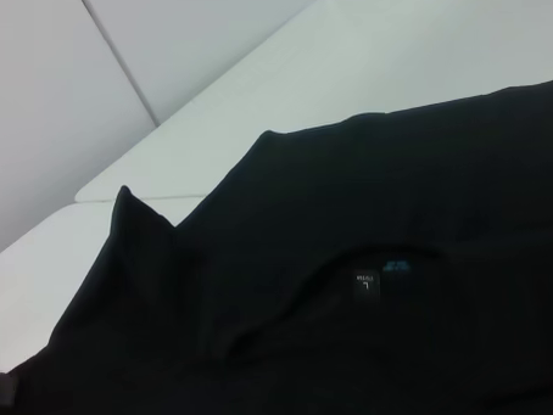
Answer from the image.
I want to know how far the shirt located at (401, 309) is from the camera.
40.9 cm
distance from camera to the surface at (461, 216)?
46.0 cm
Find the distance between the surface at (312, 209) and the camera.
56.9 cm
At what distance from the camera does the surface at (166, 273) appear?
54.9 cm
